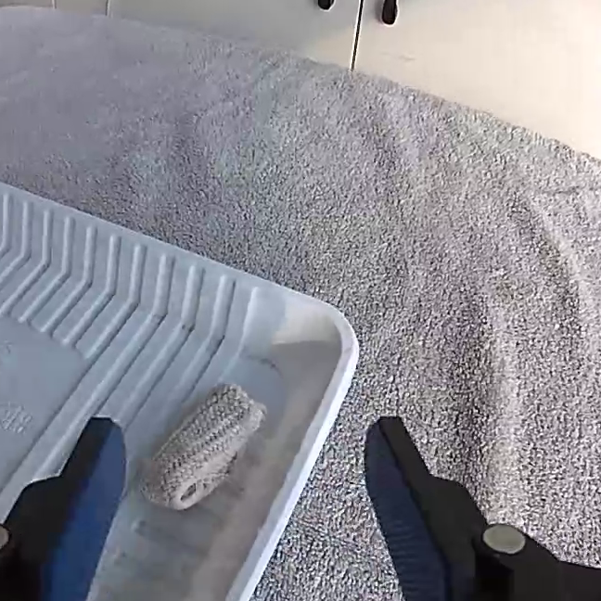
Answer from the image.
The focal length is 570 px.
**Robot gripper fingers open to 36 mm: is the cream looped scrubber narrow enough to fit between them? Yes or no?**
Yes

**Tell me: right or left, which way does the cream looped scrubber have to move to be centred across the width of the photo?**
right

